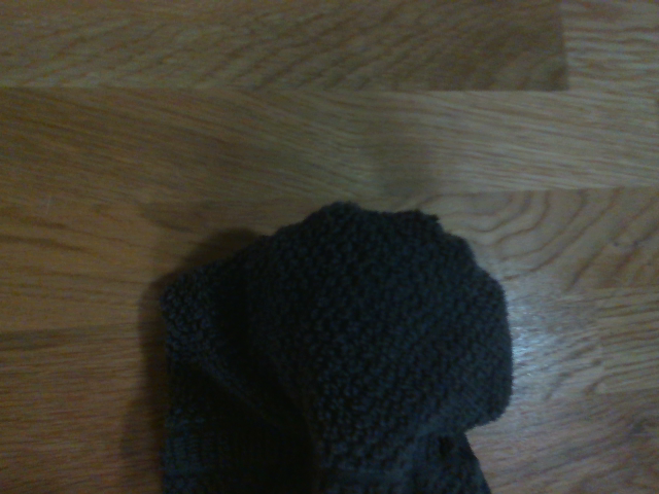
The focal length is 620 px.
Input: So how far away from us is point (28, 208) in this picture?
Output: 24.3cm.
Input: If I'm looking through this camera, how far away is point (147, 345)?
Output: 24.6cm.
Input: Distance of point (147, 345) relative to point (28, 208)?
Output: 7.0cm.
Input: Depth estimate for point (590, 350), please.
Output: 28.3cm.
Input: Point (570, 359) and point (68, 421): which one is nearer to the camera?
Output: Point (68, 421).
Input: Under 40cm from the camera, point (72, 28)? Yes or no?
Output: Yes.
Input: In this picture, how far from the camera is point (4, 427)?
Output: 23.1cm.
